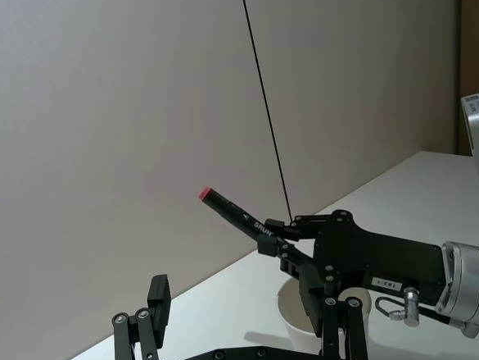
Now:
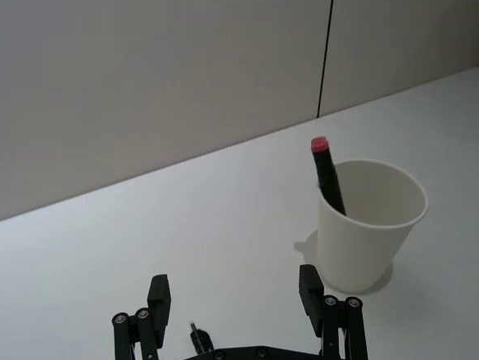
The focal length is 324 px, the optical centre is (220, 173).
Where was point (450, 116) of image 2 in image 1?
[410, 199]
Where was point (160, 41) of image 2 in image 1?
[136, 200]
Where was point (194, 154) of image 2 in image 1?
[185, 288]
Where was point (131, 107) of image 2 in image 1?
[119, 260]
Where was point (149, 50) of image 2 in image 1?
[127, 209]
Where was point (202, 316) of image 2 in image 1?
out of view
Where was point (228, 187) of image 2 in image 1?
[219, 316]
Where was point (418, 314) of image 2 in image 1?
out of view
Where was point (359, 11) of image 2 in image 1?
[299, 135]
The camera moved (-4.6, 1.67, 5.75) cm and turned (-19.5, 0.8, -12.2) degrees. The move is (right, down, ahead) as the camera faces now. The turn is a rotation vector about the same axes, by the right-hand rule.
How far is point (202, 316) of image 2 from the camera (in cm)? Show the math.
In image 1: out of view, so can't triangulate
Depth ≈ 31.1 cm
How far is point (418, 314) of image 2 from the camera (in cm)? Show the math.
In image 1: out of view, so can't triangulate
Depth ≈ 30.4 cm
